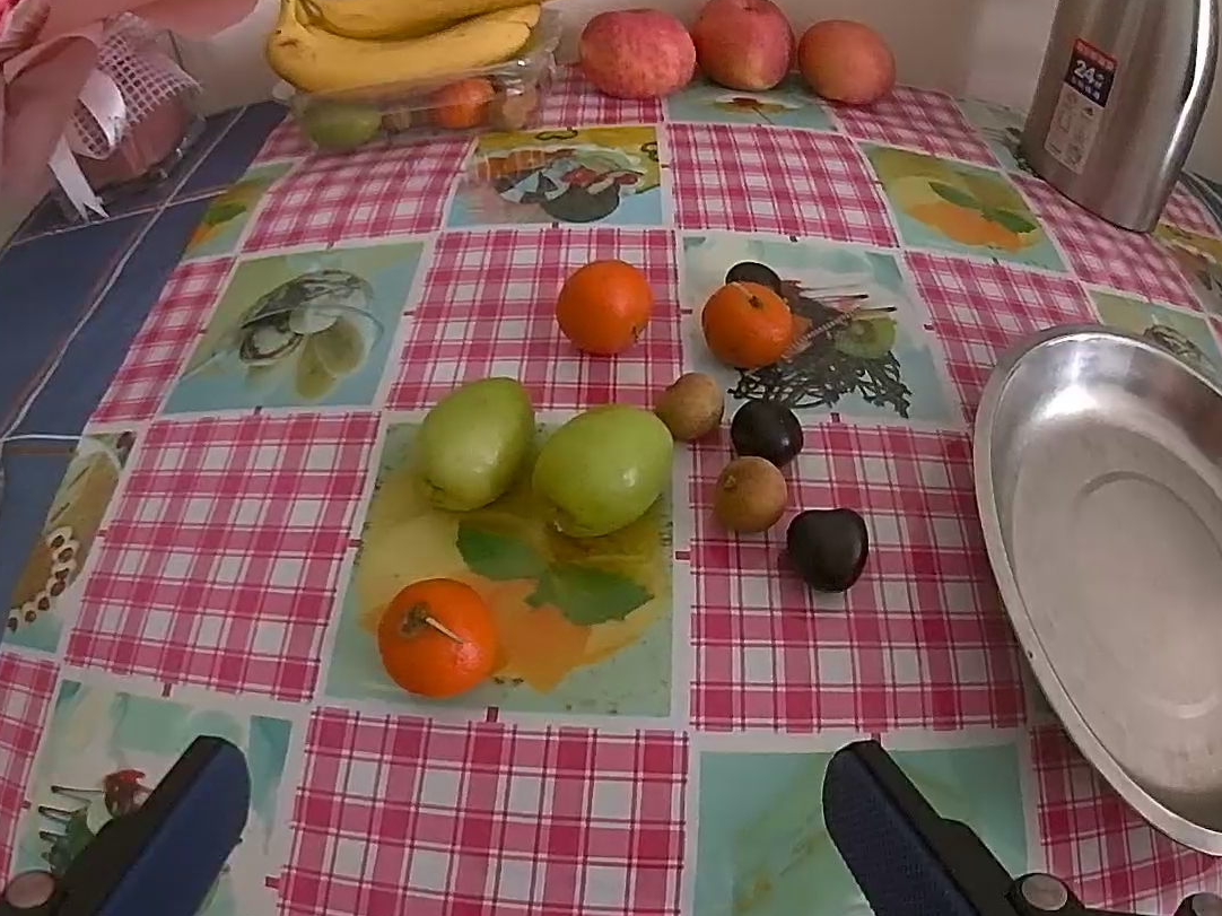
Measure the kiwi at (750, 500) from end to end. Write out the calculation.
Physical size: about 2.5 cm
Edge pixels: (750, 456), (750, 532)
Size in the image = 532 - 456 = 76 px
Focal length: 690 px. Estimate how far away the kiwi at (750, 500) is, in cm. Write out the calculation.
Depth = focal length * physical size / size in the image = 690 * 2.5 / 76 = 22.7 cm
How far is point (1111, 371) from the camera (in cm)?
23.3
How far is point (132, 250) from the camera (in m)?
0.394
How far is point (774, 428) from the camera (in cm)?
23.5
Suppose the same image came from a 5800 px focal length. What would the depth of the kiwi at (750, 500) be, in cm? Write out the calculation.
Depth = focal length * physical size / size in the image = 5800 * 2.5 / 76 = 190.8 cm
